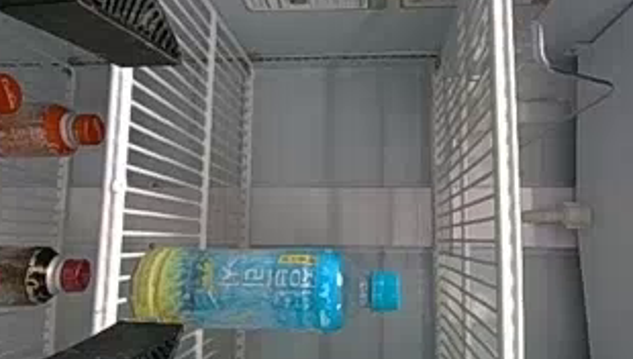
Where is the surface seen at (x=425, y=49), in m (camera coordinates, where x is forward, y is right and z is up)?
(0.618, 0.154, 0.182)

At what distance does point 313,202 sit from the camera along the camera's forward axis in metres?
0.650

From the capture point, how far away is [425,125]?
663mm

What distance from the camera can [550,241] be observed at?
0.592 m

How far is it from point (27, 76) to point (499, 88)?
0.665m

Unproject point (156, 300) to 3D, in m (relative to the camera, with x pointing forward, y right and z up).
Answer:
(0.345, -0.122, -0.093)

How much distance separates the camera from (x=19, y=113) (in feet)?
1.720

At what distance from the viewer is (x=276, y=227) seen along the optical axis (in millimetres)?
653

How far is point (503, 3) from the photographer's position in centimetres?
30.7

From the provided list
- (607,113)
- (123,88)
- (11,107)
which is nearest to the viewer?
(123,88)

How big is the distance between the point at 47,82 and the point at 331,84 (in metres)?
0.429

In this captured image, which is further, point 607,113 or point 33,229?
point 33,229

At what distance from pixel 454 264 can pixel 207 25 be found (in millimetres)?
406

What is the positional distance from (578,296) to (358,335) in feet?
1.040

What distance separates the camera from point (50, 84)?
0.701m

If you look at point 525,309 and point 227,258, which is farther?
point 525,309

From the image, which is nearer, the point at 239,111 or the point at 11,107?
the point at 11,107

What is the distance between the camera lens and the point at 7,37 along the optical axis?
623mm

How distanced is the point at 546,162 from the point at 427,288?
250 mm

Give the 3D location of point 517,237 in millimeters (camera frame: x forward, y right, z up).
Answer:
(288, 135, -39)

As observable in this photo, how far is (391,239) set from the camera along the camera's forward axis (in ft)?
2.054

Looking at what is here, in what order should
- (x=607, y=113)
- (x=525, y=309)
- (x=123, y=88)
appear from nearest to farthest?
1. (x=123, y=88)
2. (x=607, y=113)
3. (x=525, y=309)

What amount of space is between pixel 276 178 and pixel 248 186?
0.046 meters
